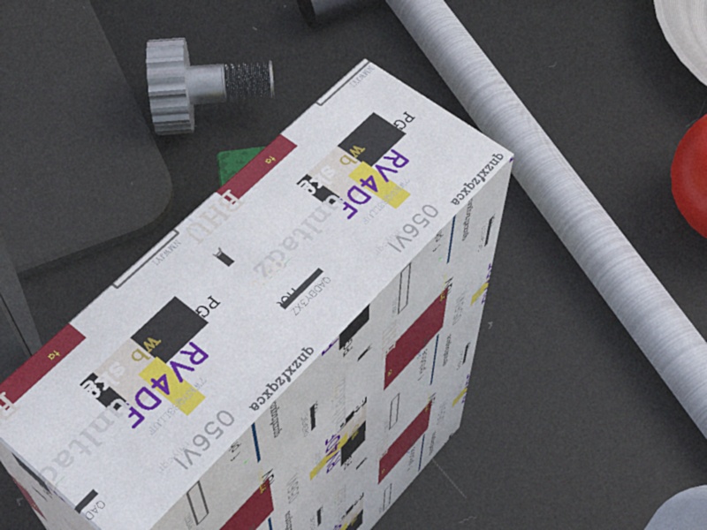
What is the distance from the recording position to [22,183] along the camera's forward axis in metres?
0.57

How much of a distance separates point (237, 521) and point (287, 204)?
0.09 meters

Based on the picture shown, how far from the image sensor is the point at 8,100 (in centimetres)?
60.1

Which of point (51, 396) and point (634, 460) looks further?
point (634, 460)

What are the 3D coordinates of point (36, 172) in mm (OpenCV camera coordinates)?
(-158, -46, 577)

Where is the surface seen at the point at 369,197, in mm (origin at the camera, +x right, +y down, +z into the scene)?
(5, -20, 335)

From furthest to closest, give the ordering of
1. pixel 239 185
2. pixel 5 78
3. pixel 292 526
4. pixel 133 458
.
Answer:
pixel 5 78, pixel 292 526, pixel 239 185, pixel 133 458

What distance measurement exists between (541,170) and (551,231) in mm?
32

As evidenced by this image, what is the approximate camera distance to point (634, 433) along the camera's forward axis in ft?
1.69

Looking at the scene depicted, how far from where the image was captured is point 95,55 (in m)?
0.62

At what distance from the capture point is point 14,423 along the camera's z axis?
29.7 centimetres

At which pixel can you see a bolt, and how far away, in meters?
(194, 85), 0.579 meters

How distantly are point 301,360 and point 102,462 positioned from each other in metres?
0.06

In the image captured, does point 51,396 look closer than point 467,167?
Yes

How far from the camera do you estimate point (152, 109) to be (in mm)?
568

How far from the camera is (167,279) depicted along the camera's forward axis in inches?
12.61

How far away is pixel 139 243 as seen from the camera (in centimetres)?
56.7

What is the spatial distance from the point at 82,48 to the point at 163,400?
366mm
